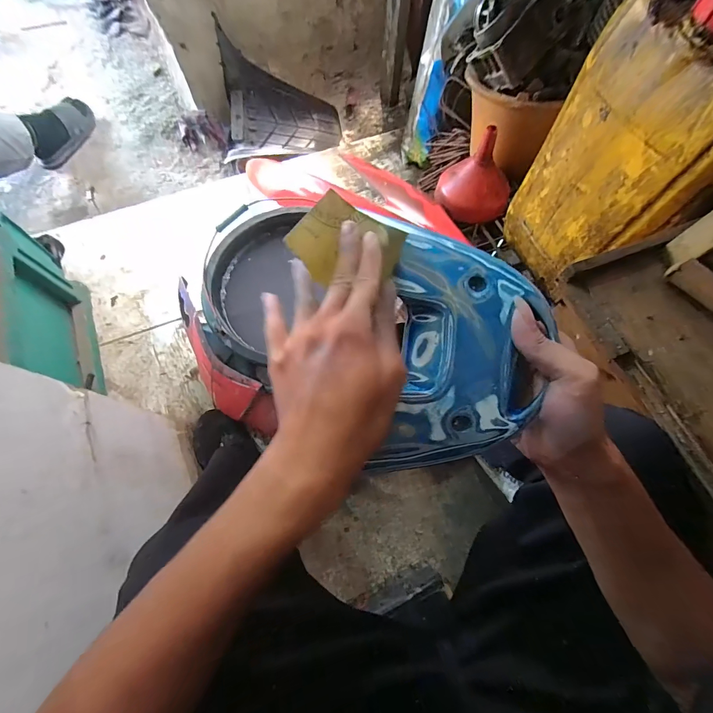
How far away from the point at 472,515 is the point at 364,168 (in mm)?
766

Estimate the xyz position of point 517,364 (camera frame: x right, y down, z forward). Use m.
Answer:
(0.114, 0.006, 0.242)

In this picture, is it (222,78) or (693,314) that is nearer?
(693,314)

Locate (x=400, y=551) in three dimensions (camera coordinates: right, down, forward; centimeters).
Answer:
(9.1, 39.8, 70.3)

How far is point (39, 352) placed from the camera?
0.681 metres

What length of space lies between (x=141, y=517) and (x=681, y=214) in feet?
2.532

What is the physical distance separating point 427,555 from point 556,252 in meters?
0.615

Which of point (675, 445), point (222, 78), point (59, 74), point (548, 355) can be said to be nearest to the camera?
point (548, 355)

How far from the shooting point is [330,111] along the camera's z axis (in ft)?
3.585

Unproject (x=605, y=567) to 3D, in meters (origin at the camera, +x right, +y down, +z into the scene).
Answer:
(0.205, 0.174, 0.283)

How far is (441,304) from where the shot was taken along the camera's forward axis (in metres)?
0.245

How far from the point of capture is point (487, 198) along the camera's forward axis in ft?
2.134

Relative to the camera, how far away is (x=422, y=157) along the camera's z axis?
95.8 cm

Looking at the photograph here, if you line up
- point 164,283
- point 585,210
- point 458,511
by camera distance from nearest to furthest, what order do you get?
point 585,210
point 458,511
point 164,283

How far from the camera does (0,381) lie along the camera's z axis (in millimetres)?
337

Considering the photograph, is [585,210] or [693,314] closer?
[693,314]

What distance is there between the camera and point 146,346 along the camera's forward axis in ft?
2.660

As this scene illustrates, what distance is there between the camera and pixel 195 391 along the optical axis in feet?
2.550

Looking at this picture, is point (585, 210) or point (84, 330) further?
point (84, 330)

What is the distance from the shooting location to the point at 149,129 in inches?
46.12

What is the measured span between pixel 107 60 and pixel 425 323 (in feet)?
6.068

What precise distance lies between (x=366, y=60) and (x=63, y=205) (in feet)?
3.525

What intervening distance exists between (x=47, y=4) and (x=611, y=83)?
218.9cm
